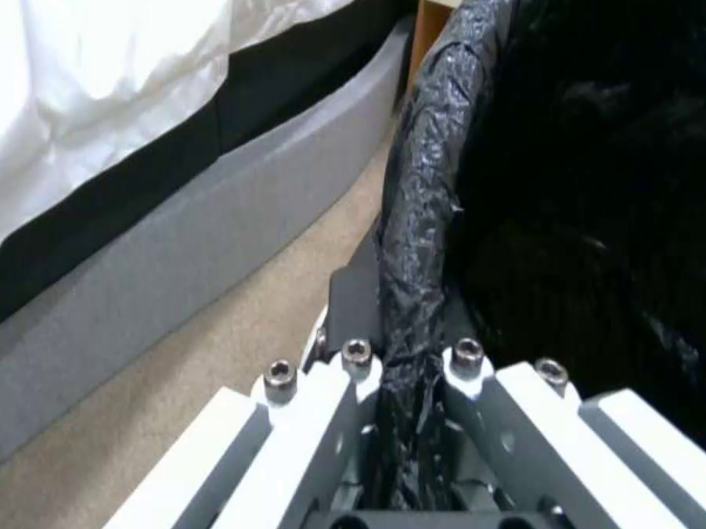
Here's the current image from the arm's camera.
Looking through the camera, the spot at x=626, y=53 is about 166 mm away.
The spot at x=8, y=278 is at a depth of 364 mm.
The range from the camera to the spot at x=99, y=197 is 422 mm.
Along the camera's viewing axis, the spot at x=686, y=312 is 195 mm out.
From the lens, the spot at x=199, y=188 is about 553 mm away.
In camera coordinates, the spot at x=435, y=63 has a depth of 122 mm.
